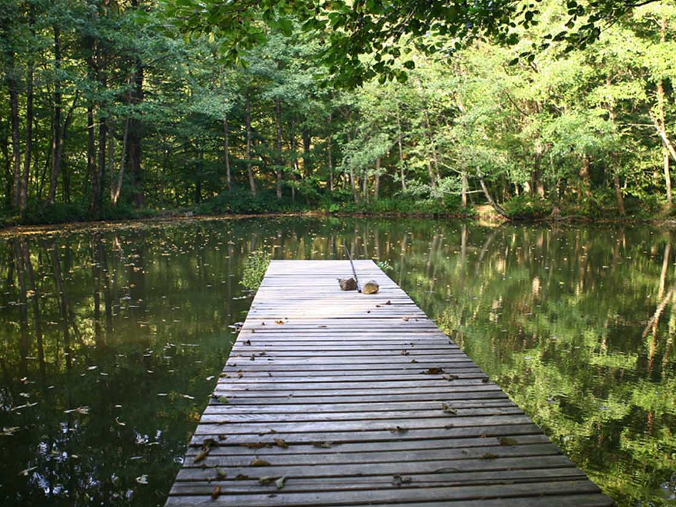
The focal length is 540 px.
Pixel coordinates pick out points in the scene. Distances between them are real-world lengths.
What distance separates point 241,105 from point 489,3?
30.1 metres

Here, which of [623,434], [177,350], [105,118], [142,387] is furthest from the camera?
[105,118]

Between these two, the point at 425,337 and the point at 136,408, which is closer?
the point at 136,408

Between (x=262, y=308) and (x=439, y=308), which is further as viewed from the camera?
(x=439, y=308)

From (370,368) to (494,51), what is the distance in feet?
77.1

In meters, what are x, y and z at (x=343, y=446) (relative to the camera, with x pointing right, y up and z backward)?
(0.03, -1.23, -3.40)

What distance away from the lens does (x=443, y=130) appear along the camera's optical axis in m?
29.3

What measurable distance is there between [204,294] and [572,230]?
17.3m

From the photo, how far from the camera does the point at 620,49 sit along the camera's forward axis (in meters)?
20.8

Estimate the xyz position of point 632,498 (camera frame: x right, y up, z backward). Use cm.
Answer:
(202, -168, -364)

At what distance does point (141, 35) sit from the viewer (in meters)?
24.0

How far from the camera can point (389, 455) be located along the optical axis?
329cm

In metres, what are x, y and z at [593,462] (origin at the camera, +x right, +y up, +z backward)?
(1.97, -1.62, -4.10)

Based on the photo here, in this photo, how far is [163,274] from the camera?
459 inches

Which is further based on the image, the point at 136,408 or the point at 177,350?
the point at 177,350

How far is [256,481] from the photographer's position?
117 inches

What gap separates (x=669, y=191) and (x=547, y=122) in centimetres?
660

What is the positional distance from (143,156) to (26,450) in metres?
31.9

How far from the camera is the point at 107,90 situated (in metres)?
22.4

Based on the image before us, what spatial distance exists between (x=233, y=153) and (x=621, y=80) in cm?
2421

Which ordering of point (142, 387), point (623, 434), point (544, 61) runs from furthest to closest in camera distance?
point (544, 61)
point (142, 387)
point (623, 434)

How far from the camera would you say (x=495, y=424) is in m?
3.74

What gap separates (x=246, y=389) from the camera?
14.5ft
